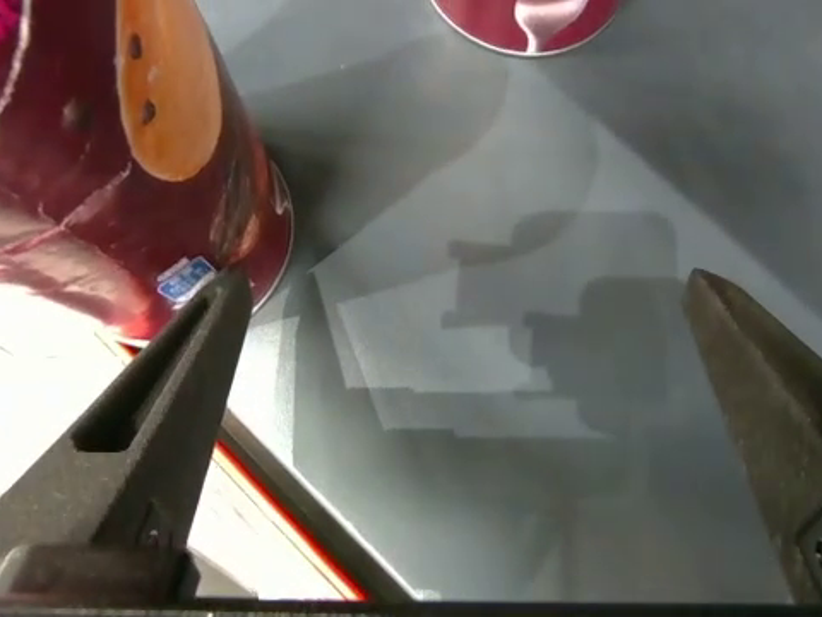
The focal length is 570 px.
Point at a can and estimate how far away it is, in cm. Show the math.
Position in the image: (531, 28)
Opposite edges: (454, 28), (603, 28)
Size in pixels = 603 − 454 = 149 px
True size ≈ 4.6 cm
Depth = focal length × true size ÷ size in pixels = 570 × 4.6 ÷ 149 = 17.6 cm
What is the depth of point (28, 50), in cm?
6.4
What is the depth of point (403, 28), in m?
0.183
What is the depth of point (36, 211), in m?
0.080
